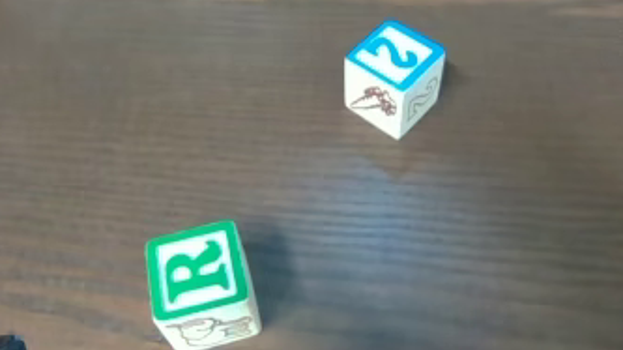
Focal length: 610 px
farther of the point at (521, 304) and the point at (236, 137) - the point at (236, 137)
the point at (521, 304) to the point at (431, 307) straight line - 31 millimetres
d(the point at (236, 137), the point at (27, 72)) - 112 millimetres
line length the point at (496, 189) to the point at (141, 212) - 140 millimetres
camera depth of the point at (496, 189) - 237 millimetres
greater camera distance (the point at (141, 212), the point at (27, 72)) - the point at (27, 72)
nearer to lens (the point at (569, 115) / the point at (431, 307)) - the point at (431, 307)
